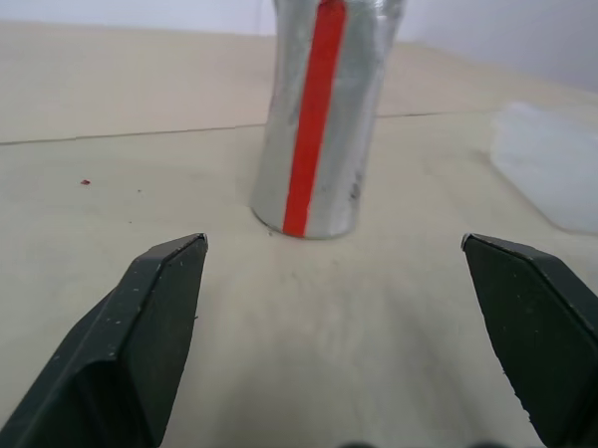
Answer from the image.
Q1. how far away is the spot at (69, 286) from the spot at (316, 285)
[a] 18.9 cm
[b] 1.8 cm
[c] 4.0 cm
[d] 8.7 cm
A1. d

Q2. Judging from the image, how far is the spot at (240, 217) from the spot at (507, 165)?
[a] 19.6 cm
[b] 13.7 cm
A2. a

Q3. Please compute the straight-line distance between the spot at (108, 248) and the spot at (591, 394).
[a] 28.6 cm
[b] 15.2 cm
[c] 8.0 cm
[d] 53.8 cm
A3. b

Q4. Is the gap between the camera and the spot at (108, 248) smaller than 7 cm?
[a] Yes
[b] No
A4. b

